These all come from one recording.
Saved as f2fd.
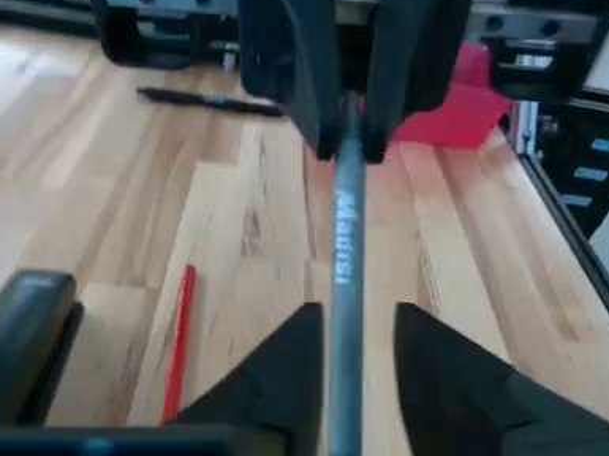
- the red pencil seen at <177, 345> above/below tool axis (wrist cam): Down by 0.099 m
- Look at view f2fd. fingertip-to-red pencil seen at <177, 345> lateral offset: Left by 0.090 m
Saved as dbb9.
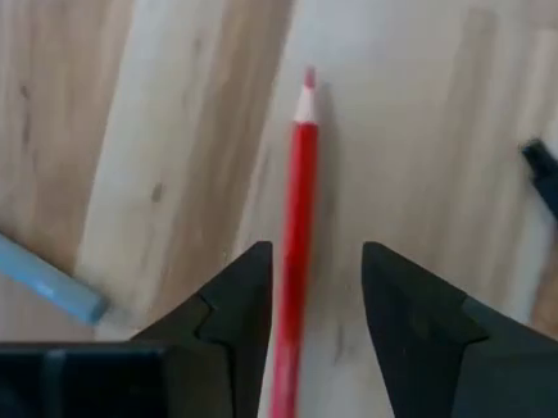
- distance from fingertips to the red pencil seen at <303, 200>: 0.017 m
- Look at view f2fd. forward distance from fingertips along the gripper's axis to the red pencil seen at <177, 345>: 0.154 m
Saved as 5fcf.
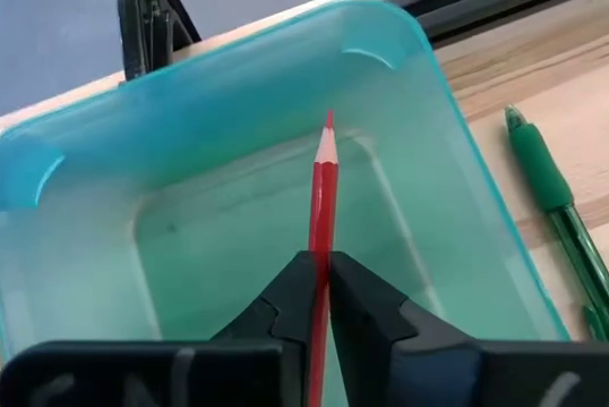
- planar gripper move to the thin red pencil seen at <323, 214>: Left by 0.002 m, then up by 0.019 m
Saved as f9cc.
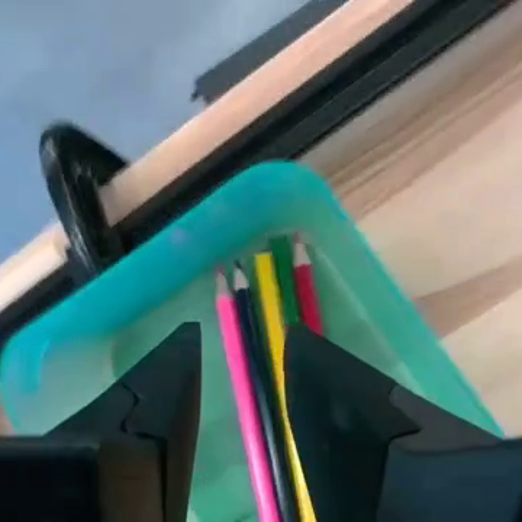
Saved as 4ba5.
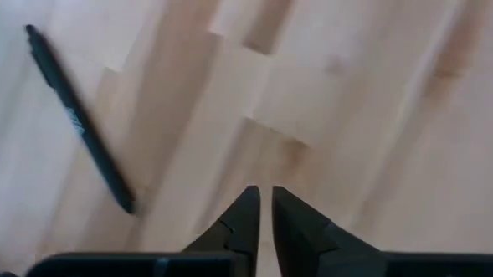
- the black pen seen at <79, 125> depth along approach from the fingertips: 0.083 m
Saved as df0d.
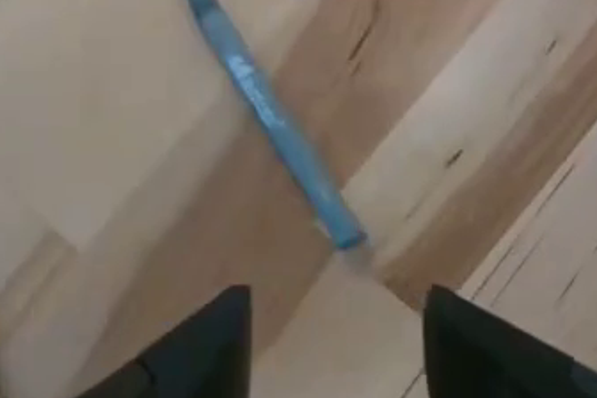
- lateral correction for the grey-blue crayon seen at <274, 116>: Left
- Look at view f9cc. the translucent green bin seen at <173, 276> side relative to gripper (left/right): Left
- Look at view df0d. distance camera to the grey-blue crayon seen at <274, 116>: 0.161 m
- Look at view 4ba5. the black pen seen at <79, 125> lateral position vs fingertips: Left by 0.123 m
